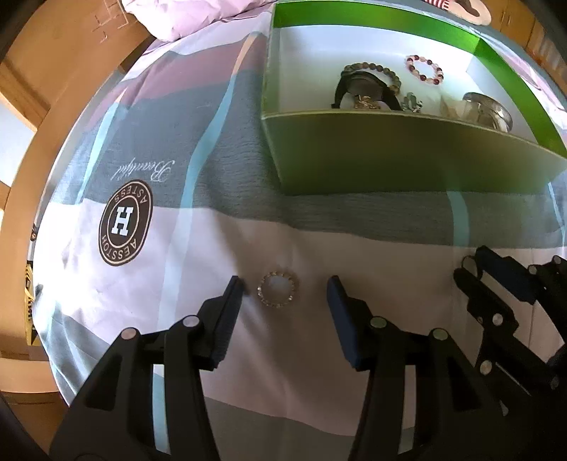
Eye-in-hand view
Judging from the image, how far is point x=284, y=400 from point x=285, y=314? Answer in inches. Just about 2.3 in.
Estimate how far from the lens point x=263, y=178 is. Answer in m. The depth is 0.150 m.
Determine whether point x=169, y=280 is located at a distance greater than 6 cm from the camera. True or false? true
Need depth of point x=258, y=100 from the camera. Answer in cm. Point x=258, y=100 sits about 17.7 cm away.
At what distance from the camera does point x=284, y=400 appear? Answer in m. About 0.103 m from the camera.
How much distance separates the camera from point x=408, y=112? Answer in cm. Maybe 6.9 cm.
